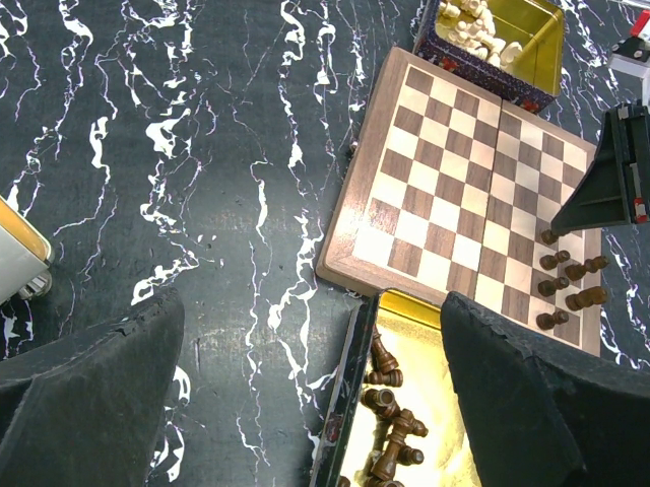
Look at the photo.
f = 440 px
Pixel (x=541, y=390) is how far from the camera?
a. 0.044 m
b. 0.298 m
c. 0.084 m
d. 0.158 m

c

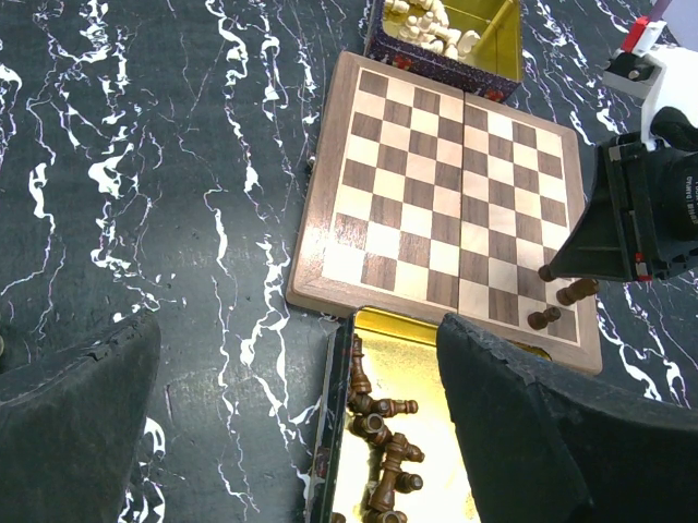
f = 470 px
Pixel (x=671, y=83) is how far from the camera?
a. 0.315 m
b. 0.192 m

a

